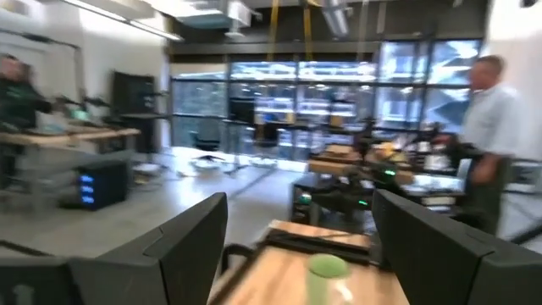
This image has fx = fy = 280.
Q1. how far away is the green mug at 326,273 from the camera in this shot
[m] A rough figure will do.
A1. 0.5 meters.

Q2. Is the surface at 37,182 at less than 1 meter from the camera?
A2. Nope.

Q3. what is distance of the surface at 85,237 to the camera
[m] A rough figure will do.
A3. 2.3 meters.

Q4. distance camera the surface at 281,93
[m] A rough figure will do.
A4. 4.5 meters.

